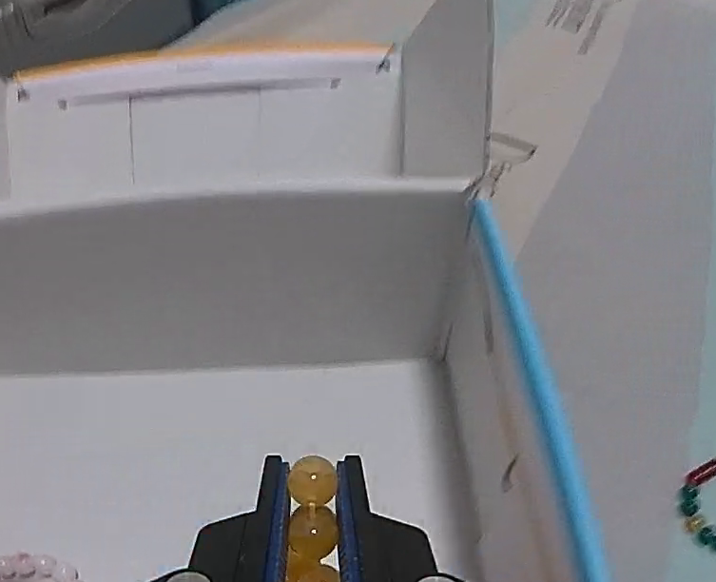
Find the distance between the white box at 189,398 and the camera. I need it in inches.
The white box at 189,398 lies at roughly 12.2 inches from the camera.
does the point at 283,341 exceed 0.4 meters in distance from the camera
No
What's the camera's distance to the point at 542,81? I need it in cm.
In camera coordinates, the point at 542,81 has a depth of 65.1 centimeters.
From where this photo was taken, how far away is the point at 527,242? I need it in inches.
The z-distance from the camera to the point at 527,242 is 16.7 inches.
